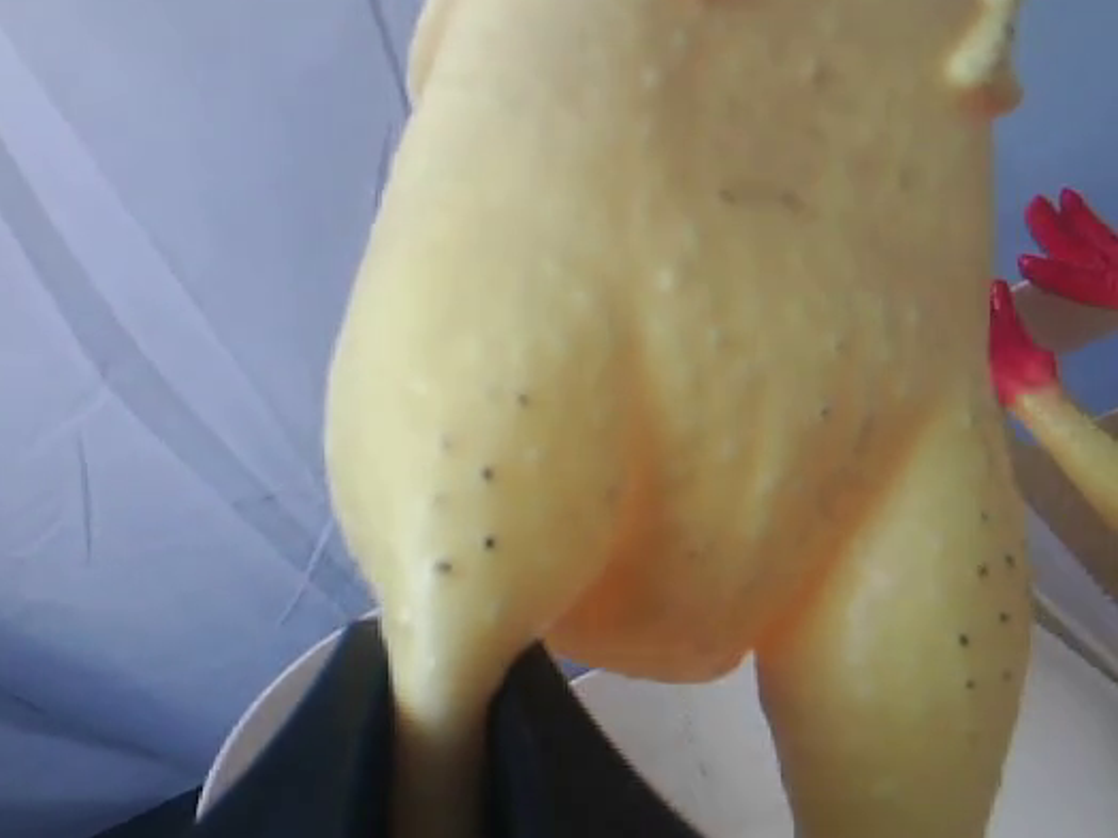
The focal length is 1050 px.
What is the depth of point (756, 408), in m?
0.112
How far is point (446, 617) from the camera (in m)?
0.101
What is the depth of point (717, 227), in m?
0.113
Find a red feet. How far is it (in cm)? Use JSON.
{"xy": [1078, 269], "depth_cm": 28.9}
